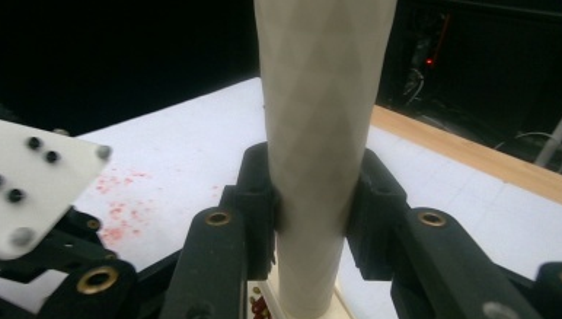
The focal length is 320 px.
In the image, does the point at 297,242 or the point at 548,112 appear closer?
the point at 297,242

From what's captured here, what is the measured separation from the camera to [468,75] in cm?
159.2

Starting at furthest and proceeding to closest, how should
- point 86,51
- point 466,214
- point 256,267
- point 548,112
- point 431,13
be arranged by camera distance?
point 431,13
point 548,112
point 86,51
point 466,214
point 256,267

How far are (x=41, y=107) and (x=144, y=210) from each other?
0.689 metres

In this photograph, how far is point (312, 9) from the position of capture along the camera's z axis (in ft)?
0.173

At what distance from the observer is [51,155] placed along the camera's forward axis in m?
0.115

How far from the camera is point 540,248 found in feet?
0.863

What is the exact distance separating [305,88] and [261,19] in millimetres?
15

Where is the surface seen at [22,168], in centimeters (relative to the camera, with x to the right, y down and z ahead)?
(-8.7, 0.3, 10.6)

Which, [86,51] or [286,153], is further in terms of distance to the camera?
[86,51]

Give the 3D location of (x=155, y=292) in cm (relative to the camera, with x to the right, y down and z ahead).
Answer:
(-2.6, 2.8, 6.6)

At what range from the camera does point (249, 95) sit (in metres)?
0.497

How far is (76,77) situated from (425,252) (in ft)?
3.158

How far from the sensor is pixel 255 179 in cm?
8.3

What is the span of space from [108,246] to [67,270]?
87mm

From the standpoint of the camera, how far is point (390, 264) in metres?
0.080

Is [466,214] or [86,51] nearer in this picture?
[466,214]

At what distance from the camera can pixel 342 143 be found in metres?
0.071

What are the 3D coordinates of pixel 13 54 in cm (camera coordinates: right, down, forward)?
(-59.1, -23.2, 69.5)

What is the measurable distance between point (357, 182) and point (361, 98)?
0.089ft

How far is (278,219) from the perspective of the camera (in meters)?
0.090

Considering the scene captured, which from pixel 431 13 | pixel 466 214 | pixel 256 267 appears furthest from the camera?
pixel 431 13

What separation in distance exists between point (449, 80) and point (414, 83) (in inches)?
7.24
